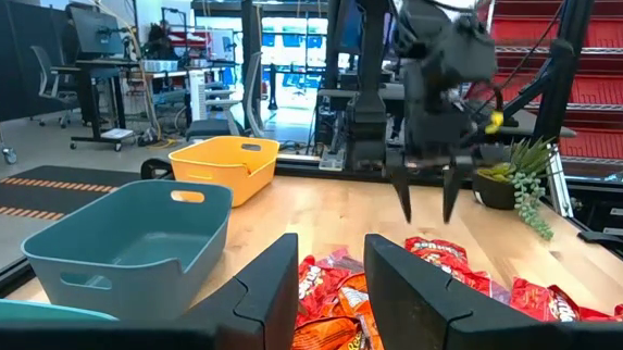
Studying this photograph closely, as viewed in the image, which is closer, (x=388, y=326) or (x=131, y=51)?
(x=388, y=326)

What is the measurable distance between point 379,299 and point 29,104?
474.5 centimetres

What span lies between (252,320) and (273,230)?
0.472m

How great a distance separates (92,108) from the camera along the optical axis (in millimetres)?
3632

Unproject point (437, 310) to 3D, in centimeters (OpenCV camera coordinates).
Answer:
(2.2, 2.4, 6.1)

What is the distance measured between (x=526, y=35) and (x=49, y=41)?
4.475 m

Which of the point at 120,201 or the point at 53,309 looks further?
the point at 120,201

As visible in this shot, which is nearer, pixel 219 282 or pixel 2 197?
pixel 219 282

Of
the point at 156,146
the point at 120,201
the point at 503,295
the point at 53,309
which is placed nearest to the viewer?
the point at 53,309

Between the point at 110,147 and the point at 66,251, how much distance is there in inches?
151.78

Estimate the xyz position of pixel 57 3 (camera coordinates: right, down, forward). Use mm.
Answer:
(-2753, -1852, 3794)

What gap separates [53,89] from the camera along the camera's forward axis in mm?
3734

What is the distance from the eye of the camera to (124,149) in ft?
11.900

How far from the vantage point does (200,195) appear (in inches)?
19.22

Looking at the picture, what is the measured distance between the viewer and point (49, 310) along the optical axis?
224 millimetres

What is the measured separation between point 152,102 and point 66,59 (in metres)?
0.918

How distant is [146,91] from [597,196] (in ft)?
13.006

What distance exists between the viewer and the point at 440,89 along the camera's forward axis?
413mm

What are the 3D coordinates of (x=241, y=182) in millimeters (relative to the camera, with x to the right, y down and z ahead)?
(-114, 12, 577)

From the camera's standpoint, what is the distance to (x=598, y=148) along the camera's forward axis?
261.8 centimetres

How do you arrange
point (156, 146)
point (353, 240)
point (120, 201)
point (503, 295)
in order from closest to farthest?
point (503, 295) → point (120, 201) → point (353, 240) → point (156, 146)

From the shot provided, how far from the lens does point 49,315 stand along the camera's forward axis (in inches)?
8.72

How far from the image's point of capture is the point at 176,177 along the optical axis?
58.3 centimetres
